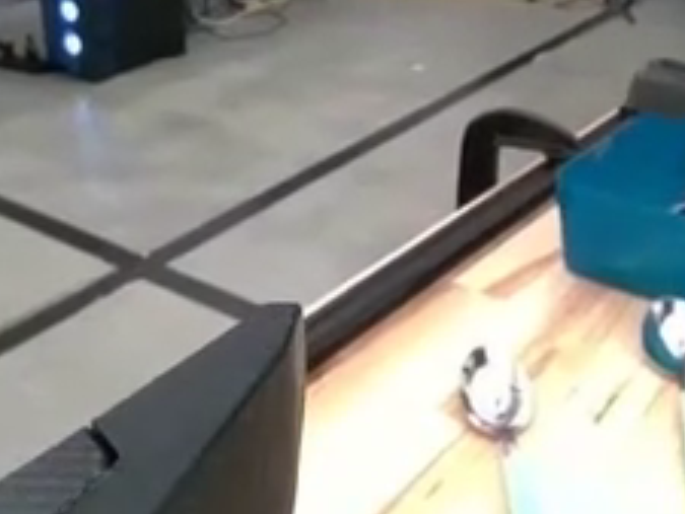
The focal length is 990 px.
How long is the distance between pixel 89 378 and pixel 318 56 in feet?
6.449

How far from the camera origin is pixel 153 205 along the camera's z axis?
2.596m

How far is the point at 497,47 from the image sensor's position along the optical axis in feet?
12.079

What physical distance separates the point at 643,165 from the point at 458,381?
0.275 m

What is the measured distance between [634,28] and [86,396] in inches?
110.23

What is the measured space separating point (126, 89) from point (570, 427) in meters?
3.061

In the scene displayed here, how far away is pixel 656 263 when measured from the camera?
596 mm

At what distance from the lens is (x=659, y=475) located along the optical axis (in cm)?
47.3

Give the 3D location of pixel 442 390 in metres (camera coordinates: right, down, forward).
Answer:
(0.055, 0.071, 0.535)

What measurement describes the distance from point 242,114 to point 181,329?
1216 mm

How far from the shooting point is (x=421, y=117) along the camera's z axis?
3088 millimetres

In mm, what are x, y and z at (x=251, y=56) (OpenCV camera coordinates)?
(-333, -747, 3634)

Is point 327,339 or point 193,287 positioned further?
point 193,287

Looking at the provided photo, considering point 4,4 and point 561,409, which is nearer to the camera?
point 561,409

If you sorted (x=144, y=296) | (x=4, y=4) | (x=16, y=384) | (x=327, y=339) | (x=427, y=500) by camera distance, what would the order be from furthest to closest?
(x=4, y=4)
(x=144, y=296)
(x=16, y=384)
(x=327, y=339)
(x=427, y=500)

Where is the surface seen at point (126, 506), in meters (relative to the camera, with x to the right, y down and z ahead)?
(-0.014, 0.016, 0.065)

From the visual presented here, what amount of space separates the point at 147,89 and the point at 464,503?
3069mm

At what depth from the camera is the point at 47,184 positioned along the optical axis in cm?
272.8

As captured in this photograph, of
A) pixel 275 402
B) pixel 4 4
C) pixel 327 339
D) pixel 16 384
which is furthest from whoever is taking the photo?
pixel 4 4

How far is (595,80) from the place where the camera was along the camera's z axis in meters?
3.339

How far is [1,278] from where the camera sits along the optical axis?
2308 millimetres

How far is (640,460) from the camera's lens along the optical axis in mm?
482

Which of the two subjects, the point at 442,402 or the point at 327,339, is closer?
the point at 442,402
